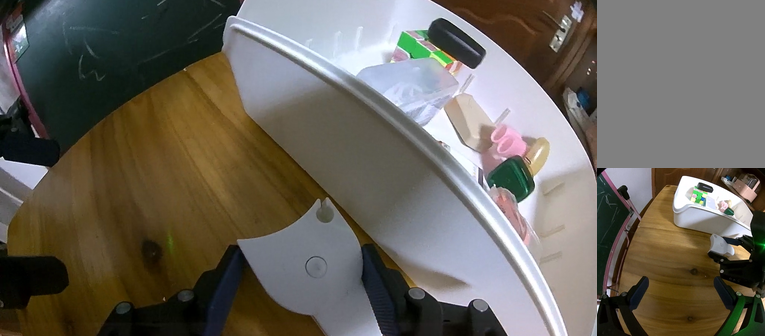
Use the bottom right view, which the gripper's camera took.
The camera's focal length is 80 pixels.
Of pixel (x=712, y=283) and the puzzle cube at (x=697, y=195), nearest the camera position is pixel (x=712, y=283).
Of pixel (x=731, y=209) and the knot at (x=693, y=271), nearest the camera position is the knot at (x=693, y=271).
Of pixel (x=635, y=293) and pixel (x=636, y=274), nearest the camera position is pixel (x=635, y=293).
Of pixel (x=664, y=206) and pixel (x=692, y=219), nearest the camera position is pixel (x=692, y=219).
The straight-line distance between the knot at (x=693, y=271) and the puzzle cube at (x=697, y=195) is twenty-six centimetres.
Seen from the camera, the round wooden table at (x=667, y=252) lies at a depth of eighteen centimetres.
A string stretched from the bin at (x=693, y=219) to the round wooden table at (x=667, y=252) would measure nine centimetres.
